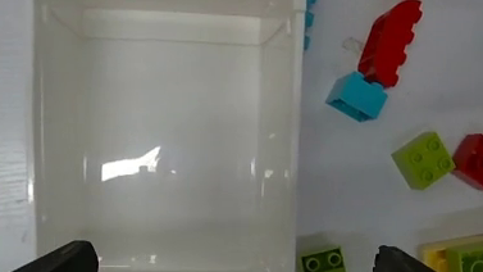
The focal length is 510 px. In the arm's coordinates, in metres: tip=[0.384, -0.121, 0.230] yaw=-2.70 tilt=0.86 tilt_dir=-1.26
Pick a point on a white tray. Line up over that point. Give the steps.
White tray: at (169, 9)
Spot straight below the gripper: (195, 213)
Error right in the picture ≈ -0.018 m
Error up in the picture ≈ 0.141 m
Picture right, in the arm's axes = (cos(yaw), sin(yaw)) = (cos(-2.70), sin(-2.70)) = (-0.904, -0.427)
Picture up, in the arm's axes = (-sin(yaw), cos(yaw)) = (0.427, -0.904)
Move = error right × picture right + error up × picture up = -0.018 × (-0.904, -0.427) + 0.141 × (0.427, -0.904) = (0.076, -0.120) m
New position = tip + move = (0.384, -0.121) + (0.076, -0.120) = (0.460, -0.241) m
Length of the move = √(0.076² + (-0.120)²) = 0.142 m
Lined up already (within 0.02 m)? 0.142 ≥ 0.02, so no
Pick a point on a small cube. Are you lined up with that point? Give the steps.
Small cube: at (360, 99)
Spot straight below the gripper: (195, 213)
Error right in the picture ≈ 0.111 m
Error up in the picture ≈ 0.080 m
Picture right, in the arm's axes = (cos(yaw), sin(yaw)) = (cos(-2.70), sin(-2.70)) = (-0.904, -0.427)
Picture up, in the arm's axes = (-sin(yaw), cos(yaw)) = (0.427, -0.904)
Move = error right × picture right + error up × picture up = 0.111 × (-0.904, -0.427) + 0.080 × (0.427, -0.904) = (-0.066, -0.120) m
New position = tip + move = (0.384, -0.121) + (-0.066, -0.120) = (0.318, -0.241) m
Length of the move = √((-0.066)² + (-0.120)²) = 0.137 m
Lined up (within 0.02 m)? 0.137 ≥ 0.02, so no
